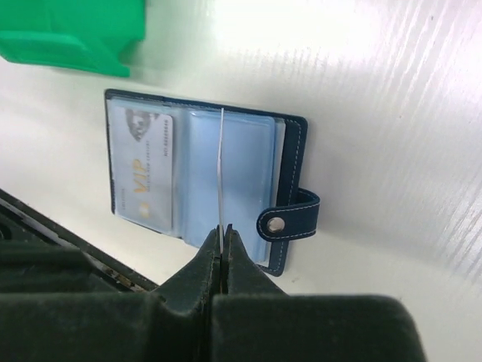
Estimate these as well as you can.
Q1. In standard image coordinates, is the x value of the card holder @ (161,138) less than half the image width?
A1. yes

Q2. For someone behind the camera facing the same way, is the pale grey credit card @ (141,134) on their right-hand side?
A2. no

